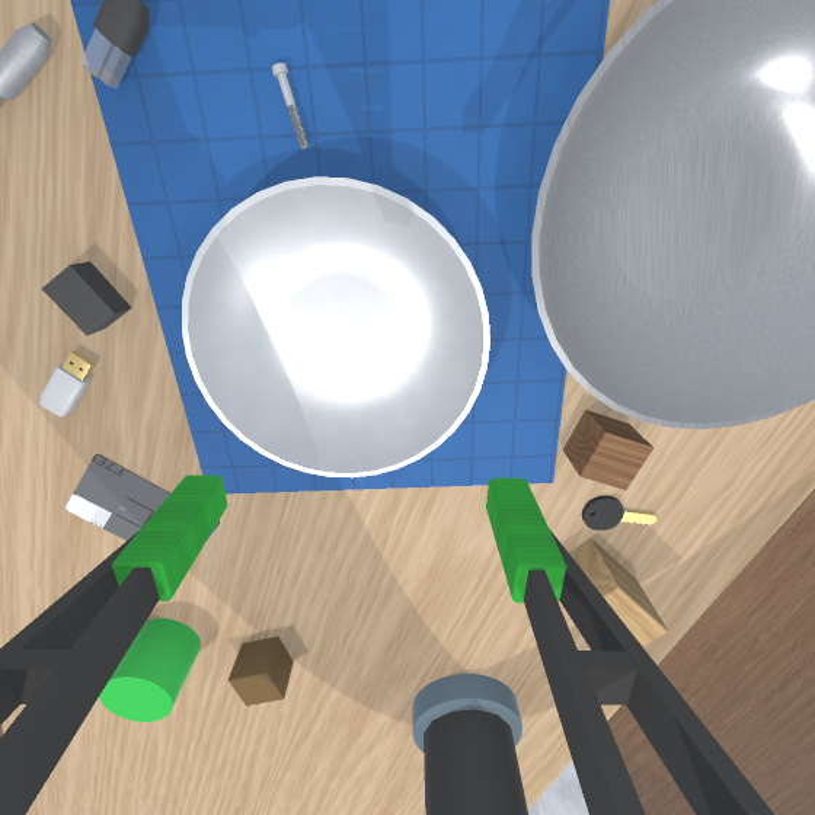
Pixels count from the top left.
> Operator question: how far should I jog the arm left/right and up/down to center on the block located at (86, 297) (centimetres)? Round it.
Shift it 15cm to the left and 2cm up.
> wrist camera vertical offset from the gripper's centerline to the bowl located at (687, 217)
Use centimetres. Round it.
Just 6cm up.
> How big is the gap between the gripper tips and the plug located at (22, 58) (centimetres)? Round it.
About 23cm.
